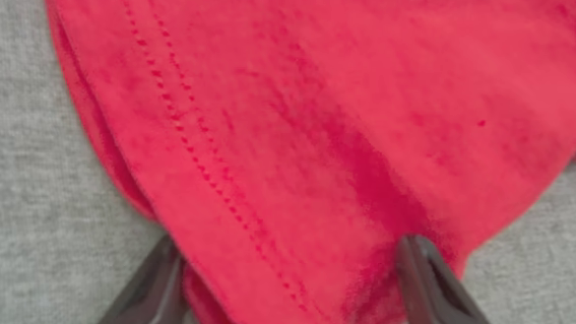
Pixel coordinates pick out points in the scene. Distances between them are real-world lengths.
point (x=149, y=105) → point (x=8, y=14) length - 3 cm
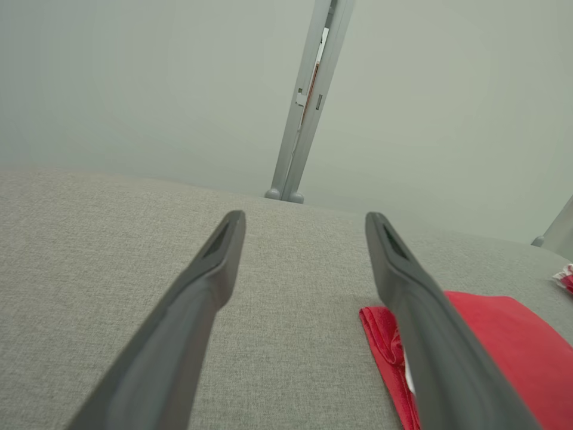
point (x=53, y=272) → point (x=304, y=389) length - 22 cm
